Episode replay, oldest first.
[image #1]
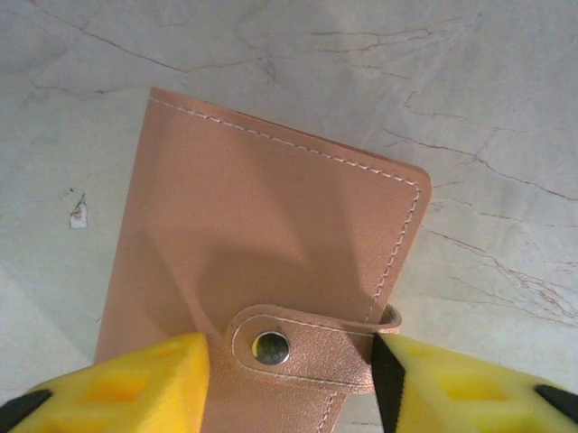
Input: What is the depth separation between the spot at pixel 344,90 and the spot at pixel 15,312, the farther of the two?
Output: 0.020 metres.
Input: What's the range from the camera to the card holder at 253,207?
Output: 0.085 metres.
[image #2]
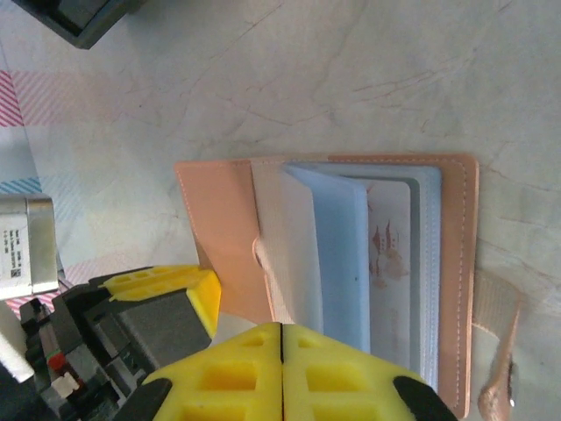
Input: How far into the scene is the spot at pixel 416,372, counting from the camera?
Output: 0.135 metres.
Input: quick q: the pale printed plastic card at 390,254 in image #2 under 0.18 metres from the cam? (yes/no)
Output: Yes.
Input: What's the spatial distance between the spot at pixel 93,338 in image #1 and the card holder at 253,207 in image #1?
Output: 0.079 metres.
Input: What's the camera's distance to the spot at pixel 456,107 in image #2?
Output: 0.112 metres.
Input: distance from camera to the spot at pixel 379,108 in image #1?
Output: 0.098 metres.
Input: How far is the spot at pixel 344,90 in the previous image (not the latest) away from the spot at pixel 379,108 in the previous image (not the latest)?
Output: 0.011 metres.
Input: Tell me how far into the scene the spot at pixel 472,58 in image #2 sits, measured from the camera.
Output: 0.106 metres.
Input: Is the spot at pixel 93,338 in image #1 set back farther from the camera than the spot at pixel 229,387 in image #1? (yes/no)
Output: Yes.
